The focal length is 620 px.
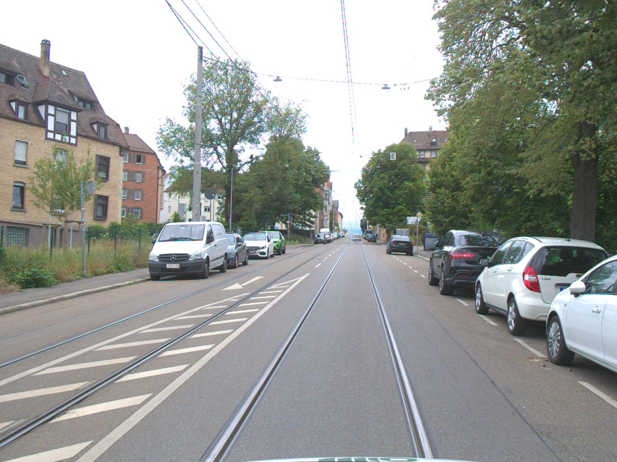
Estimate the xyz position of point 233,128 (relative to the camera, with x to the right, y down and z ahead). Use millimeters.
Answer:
(-8431, -10985, 70586)

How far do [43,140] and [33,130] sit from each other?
103 cm

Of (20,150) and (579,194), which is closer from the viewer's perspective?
(579,194)

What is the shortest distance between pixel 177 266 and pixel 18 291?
5.48 metres

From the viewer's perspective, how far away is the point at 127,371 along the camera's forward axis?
685 cm

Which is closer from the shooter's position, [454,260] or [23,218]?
[454,260]

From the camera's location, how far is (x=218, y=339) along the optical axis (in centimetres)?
879

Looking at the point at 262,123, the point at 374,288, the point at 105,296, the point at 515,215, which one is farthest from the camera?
the point at 262,123

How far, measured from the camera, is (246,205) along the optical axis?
68.8m

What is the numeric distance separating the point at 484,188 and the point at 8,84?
1530 inches

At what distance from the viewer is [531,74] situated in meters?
12.4

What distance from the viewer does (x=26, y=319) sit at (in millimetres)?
11355

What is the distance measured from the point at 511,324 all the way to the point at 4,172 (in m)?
44.2

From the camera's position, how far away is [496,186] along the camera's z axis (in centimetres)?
2698

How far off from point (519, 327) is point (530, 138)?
18.7 meters

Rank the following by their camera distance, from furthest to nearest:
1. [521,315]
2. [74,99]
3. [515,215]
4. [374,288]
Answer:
[74,99] > [515,215] > [374,288] > [521,315]

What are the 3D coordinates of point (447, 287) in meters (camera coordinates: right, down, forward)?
(3.60, 1.38, 16.02)

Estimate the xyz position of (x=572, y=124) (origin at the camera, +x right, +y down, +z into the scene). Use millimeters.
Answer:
(7905, -3044, 18287)

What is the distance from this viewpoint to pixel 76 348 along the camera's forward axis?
8.16 m

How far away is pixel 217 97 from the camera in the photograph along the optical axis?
7292 centimetres

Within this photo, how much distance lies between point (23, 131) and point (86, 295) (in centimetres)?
3626

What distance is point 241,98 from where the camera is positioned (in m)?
69.3

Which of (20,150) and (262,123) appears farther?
(262,123)
